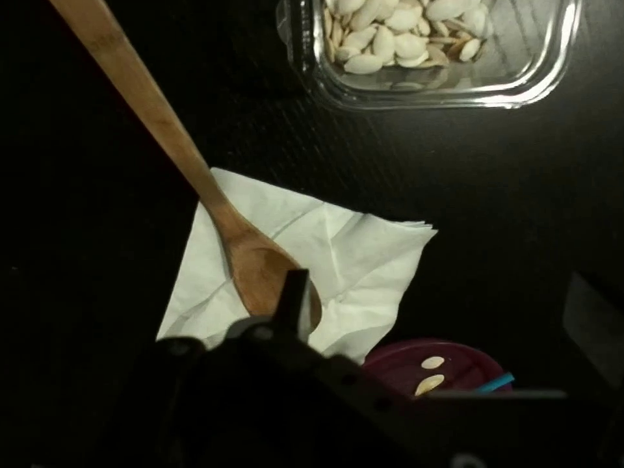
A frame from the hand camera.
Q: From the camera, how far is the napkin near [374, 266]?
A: Maybe 32.8 cm.
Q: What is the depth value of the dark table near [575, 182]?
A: About 34.2 cm.
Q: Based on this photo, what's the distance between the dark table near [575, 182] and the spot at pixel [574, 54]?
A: My estimate is 9.2 cm.
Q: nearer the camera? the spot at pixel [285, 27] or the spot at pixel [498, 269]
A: The closer one is the spot at pixel [285, 27].
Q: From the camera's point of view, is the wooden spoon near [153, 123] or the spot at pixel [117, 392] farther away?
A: That would be the spot at pixel [117, 392].
